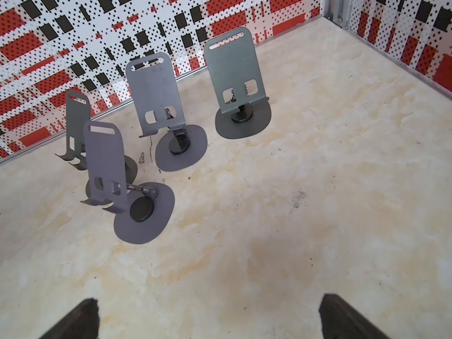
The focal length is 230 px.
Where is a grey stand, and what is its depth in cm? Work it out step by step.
Location: (227, 55)
Endpoints: (214, 89), (261, 77)
Size in the image = √((261 - 214)² + (89 - 77)²) = 49 px
True size ≈ 5.8 cm
Depth = focal length × true size / size in the image = 230 × 5.8 / 49 = 27.2 cm
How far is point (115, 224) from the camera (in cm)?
30.2
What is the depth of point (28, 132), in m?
0.511
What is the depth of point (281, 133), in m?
0.302
